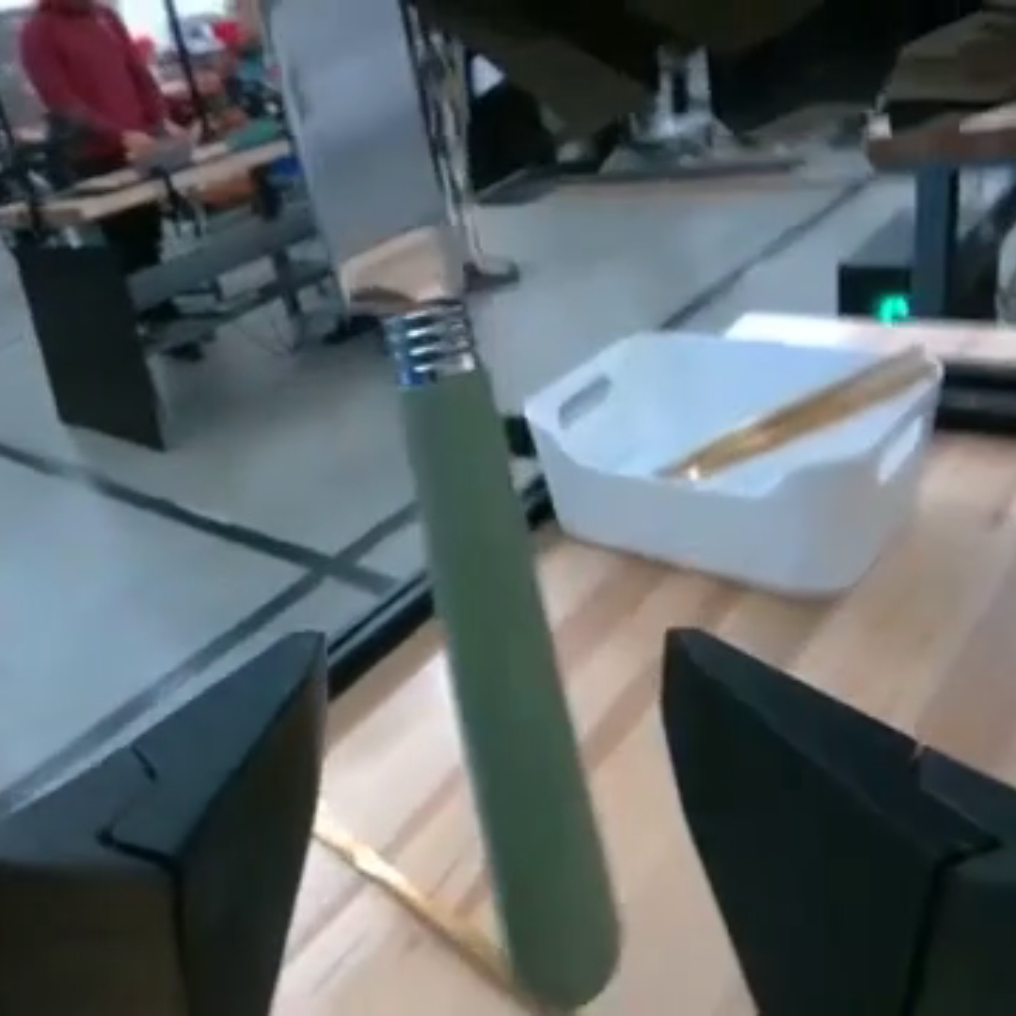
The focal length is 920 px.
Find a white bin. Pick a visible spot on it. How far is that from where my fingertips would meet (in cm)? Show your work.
Where the fingertips would meet: pixel (508, 676), depth ≈ 11.0 cm
White bin: pixel (785, 523), depth ≈ 44.2 cm
Forward = object depth − fingertip depth = 44.2 − 11.0 = 33.2 cm
Right of the fingertips ≈ 16.5 cm
Down from the fingertips ≈ -1.6 cm
Distance = √(forward² + right² + down²) = √(33.2² + 16.5² + (-1.6)²) = 37.1 cm
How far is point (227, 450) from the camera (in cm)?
323.2
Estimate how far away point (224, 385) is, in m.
3.893
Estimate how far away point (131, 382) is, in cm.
335.8
